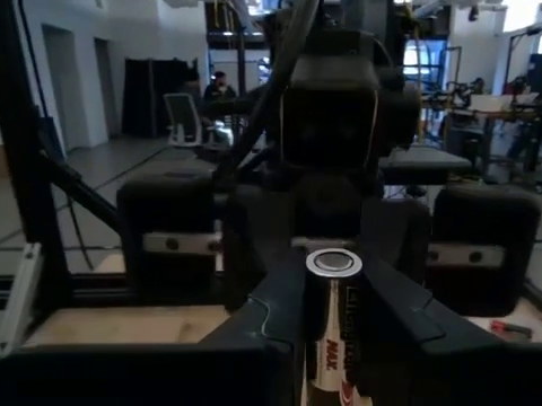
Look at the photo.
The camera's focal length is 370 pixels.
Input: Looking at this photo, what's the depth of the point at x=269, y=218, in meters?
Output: 0.158 m
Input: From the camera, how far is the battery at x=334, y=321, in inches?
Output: 3.5 in
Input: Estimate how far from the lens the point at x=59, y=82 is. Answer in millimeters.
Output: 5230 mm
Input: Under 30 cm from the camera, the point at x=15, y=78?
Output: no
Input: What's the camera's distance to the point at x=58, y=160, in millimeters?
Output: 516 mm
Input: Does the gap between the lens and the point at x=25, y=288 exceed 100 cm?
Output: no
